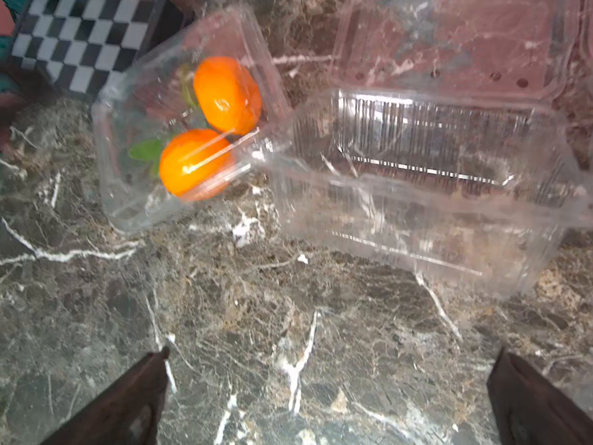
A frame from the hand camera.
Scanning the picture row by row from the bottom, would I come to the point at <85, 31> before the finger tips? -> no
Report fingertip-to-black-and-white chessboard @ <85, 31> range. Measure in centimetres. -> 45.0 cm
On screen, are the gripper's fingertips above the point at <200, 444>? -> yes
